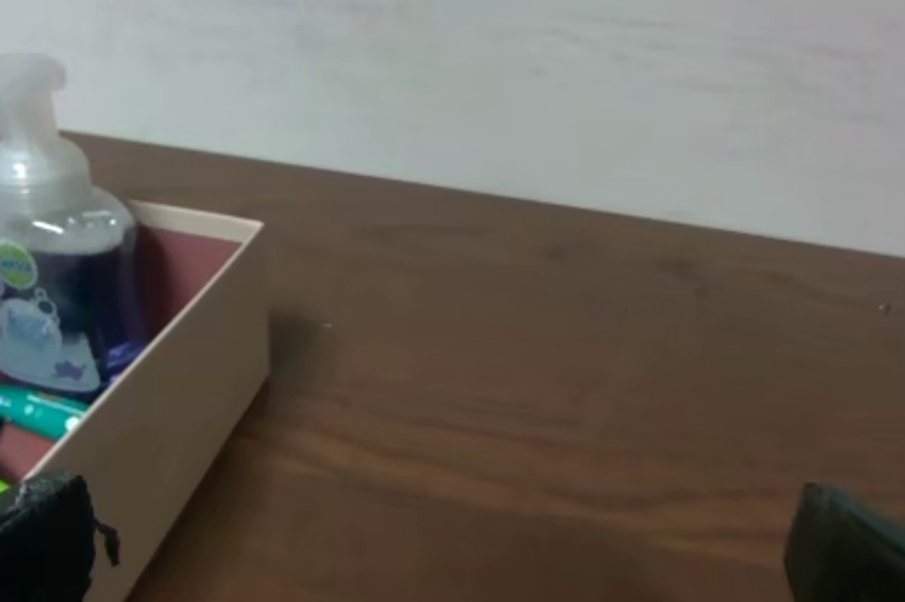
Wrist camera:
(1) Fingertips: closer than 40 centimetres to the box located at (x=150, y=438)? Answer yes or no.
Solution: yes
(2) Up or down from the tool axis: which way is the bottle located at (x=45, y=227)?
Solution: down
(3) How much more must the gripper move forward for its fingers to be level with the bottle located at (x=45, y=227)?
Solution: 7.9 inches
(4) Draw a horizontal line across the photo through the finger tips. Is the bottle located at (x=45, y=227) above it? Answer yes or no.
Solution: yes
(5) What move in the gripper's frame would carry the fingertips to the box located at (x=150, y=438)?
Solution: 4.1 inches left, 3.6 inches down, 5.5 inches forward
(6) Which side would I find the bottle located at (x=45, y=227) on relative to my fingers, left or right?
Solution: left
